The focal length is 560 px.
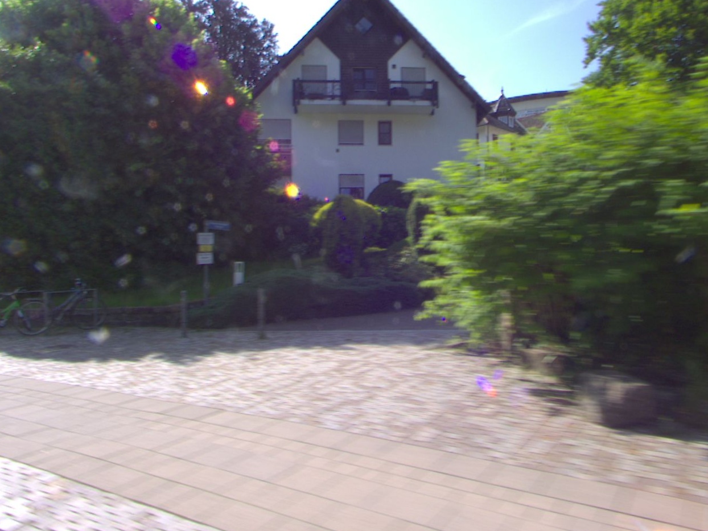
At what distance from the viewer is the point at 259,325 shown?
12164mm

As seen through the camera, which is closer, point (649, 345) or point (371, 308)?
point (649, 345)

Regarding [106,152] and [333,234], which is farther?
[106,152]

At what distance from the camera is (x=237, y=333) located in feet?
35.7

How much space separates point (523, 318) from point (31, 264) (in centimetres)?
1575

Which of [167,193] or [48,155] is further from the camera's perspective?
[167,193]

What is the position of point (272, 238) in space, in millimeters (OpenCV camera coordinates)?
(-3476, -1142, 24226)

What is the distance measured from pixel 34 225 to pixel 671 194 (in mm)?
14473

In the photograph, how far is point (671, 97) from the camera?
15.0 ft

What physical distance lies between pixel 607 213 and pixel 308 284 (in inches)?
300

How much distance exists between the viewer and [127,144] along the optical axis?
1642 cm

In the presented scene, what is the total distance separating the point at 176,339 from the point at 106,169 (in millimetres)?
7508

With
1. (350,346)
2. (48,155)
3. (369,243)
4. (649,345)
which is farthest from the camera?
(369,243)

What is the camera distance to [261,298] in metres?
9.83

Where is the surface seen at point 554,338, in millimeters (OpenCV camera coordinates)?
(2488, 872, 6854)

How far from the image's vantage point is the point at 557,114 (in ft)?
21.4

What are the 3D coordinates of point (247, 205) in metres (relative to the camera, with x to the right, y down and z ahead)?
(-4.04, -2.18, 21.39)

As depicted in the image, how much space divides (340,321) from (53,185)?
8375 mm

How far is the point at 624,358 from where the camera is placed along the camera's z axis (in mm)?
6013

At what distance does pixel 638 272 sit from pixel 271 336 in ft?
21.3

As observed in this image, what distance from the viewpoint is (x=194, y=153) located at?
55.2ft

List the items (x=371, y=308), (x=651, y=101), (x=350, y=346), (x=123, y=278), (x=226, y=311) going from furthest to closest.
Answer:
(x=123, y=278)
(x=371, y=308)
(x=226, y=311)
(x=350, y=346)
(x=651, y=101)

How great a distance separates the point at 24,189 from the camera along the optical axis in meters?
14.4
